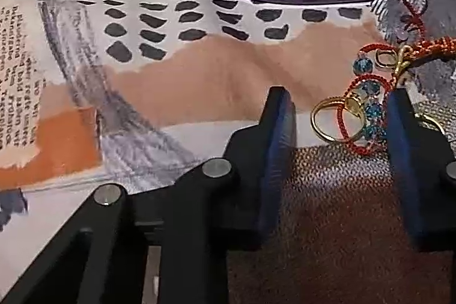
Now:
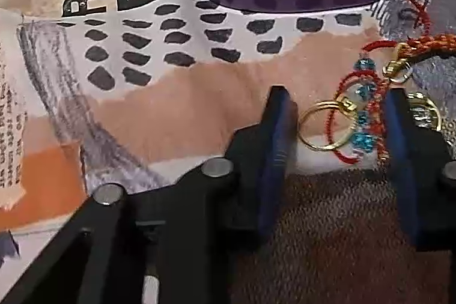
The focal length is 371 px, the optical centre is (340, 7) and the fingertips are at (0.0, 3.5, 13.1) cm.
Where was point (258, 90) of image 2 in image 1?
[264, 69]
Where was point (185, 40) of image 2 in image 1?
[198, 18]
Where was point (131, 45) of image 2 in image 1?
[147, 24]
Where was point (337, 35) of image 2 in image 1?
[339, 26]
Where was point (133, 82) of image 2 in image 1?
[149, 56]
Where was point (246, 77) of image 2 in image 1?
[253, 55]
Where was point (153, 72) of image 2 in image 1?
[168, 48]
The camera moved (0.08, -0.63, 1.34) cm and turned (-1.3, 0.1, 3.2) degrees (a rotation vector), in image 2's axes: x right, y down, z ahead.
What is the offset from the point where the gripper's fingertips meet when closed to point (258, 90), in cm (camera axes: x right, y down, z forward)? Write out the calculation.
In image 1: (264, 69)
Lens distortion: small
With the camera's turn undone = (264, 69) rotated by (1.3, -0.1, -3.2) degrees = (267, 65)
Shift in y = 65 − 90 = -25 px
Pixels from centre = 65 − 7 = 58 px
Depth = (focal length × move down − pixels from centre × move ahead) / shift = (371 × (-0.63) − 58 × 1.34) / (-25) = (-233.73 − 77.72) / (-25) = -311.45 / (-25) = 12.5 cm
Right of the camera ≈ -2.9 cm
Down from the camera ≈ 2.9 cm
Offset = (right, down, depth) − fingertips = (-2.9, 2.9, 12.5) − (0.0, 3.5, 13.1) = (-2.9, -0.6, -0.6) cm
Would closing now pinch that exact spot? maybe
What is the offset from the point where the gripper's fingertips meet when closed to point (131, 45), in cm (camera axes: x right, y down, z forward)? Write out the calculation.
In image 1: (147, 24)
Lens distortion: too large to triangulate
Estimated depth ≈ 12.7 cm
Right of the camera ≈ -8.2 cm
Down from the camera ≈ 1.5 cm
Offset = (right, down, depth) − fingertips = (-8.2, 1.5, 12.7) − (0.0, 3.5, 13.1) = (-8.2, -2.0, -0.4) cm
Would closing now pinch that exact spot? no
